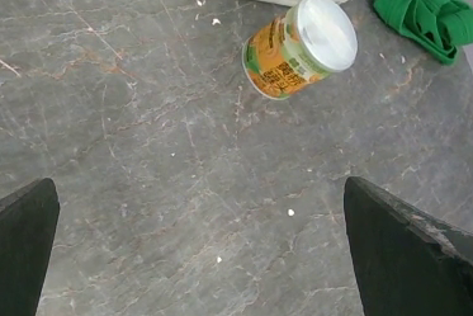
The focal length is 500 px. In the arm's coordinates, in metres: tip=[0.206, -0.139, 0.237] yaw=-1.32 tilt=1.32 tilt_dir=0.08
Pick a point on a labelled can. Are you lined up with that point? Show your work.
Labelled can: at (308, 42)
Spot straight below the gripper: (11, 263)
Gap right in the picture ≈ 0.208 m
Gap up in the picture ≈ 0.193 m
Picture right, in the arm's axes = (cos(yaw), sin(yaw)) = (cos(-1.32), sin(-1.32)) = (0.248, -0.969)
Picture up, in the arm's axes = (-sin(yaw), cos(yaw)) = (0.969, 0.248)
Move = gap right × picture right + gap up × picture up = 0.208 × (0.248, -0.969) + 0.193 × (0.969, 0.248) = (0.239, -0.154) m
New position = tip + move = (0.206, -0.139) + (0.239, -0.154) = (0.445, -0.293) m
Distance to move = √(0.239² + (-0.154)²) = 0.284 m
Lined up (within 0.02 m)? 0.284 ≥ 0.02, so no
